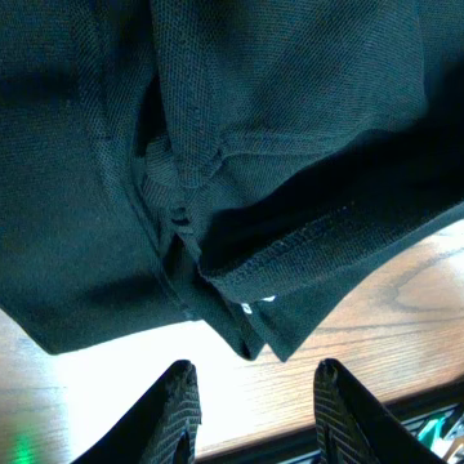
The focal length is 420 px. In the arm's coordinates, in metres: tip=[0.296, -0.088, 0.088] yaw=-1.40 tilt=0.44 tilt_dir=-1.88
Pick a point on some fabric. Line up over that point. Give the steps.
Fabric: at (181, 159)
Going straight down, the gripper lands at: (173, 205)
Offset right in the image ≈ 0.003 m
Offset up in the image ≈ 0.020 m
Image right, in the arm's axes = (cos(yaw), sin(yaw)) = (cos(-1.40), sin(-1.40)) = (0.170, -0.985)
Image up, in the arm's axes = (-sin(yaw), cos(yaw)) = (0.985, 0.170)
Move = offset right × image right + offset up × image up = 0.003 × (0.170, -0.985) + 0.020 × (0.985, 0.170) = (0.020, 0.000) m
New position = tip + move = (0.296, -0.088) + (0.020, 0.000) = (0.316, -0.088) m
Length of the move = √(0.020² + 0.000²) = 0.02000 m
Lined up already (within 0.02 m)? 0.02000 ≥ 0.02, so no
